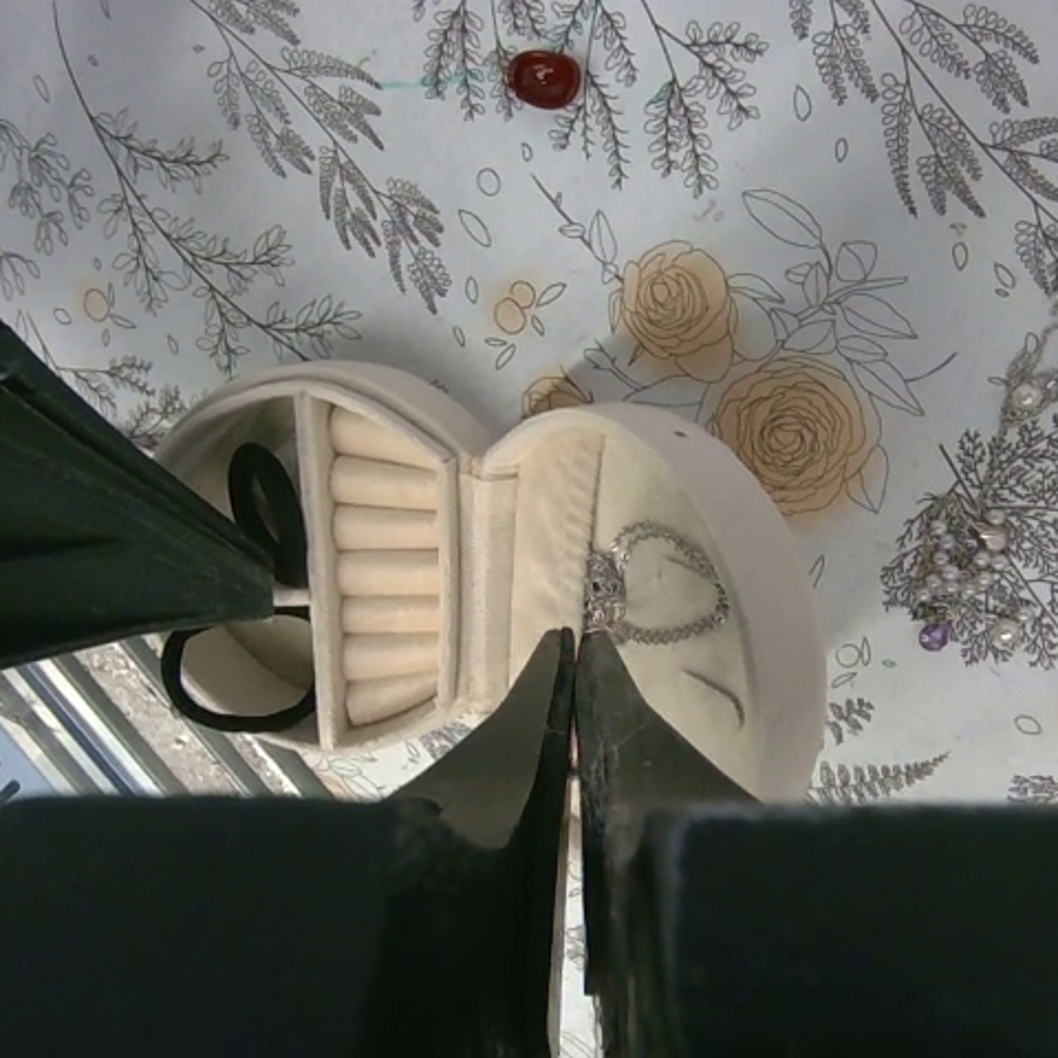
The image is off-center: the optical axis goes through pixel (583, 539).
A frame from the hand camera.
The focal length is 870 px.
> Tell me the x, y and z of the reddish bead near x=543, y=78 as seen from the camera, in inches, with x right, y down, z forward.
(-0.4, -4.1, 7.6)
